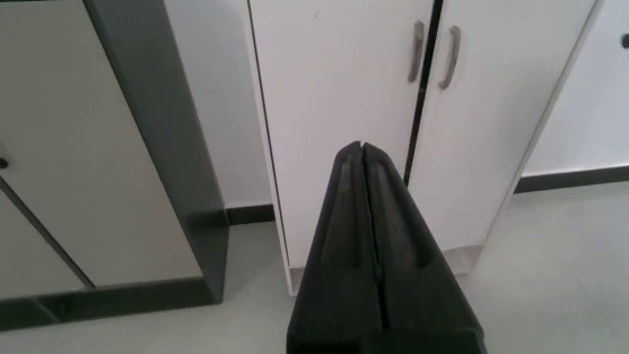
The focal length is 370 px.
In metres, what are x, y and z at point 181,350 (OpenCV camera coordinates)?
(-0.317, 0.411, 0.888)

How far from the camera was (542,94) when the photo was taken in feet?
2.066

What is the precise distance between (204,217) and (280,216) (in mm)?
238

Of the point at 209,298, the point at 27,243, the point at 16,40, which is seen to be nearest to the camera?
the point at 16,40

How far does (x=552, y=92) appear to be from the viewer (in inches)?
24.58

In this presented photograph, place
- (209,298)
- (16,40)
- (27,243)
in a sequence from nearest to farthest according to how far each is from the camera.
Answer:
(16,40) → (27,243) → (209,298)

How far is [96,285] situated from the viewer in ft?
2.773

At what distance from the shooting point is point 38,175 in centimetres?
63.5

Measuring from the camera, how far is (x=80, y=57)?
1.681 feet

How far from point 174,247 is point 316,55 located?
0.513 m

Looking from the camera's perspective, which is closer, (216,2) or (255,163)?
(216,2)

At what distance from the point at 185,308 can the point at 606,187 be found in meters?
1.353

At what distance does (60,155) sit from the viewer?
613 mm

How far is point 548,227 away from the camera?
1073mm

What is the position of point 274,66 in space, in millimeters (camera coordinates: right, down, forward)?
(-59, -166, 547)

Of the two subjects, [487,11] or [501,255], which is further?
[501,255]

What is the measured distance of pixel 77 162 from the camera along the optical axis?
62.5 centimetres

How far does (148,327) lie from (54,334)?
0.228 metres

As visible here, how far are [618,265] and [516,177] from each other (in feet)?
1.820

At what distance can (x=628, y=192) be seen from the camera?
1.144 meters

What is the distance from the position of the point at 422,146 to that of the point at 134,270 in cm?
67.8

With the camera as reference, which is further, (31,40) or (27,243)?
(27,243)

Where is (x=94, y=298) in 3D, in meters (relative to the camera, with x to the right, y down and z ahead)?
(-0.561, 0.308, 0.957)
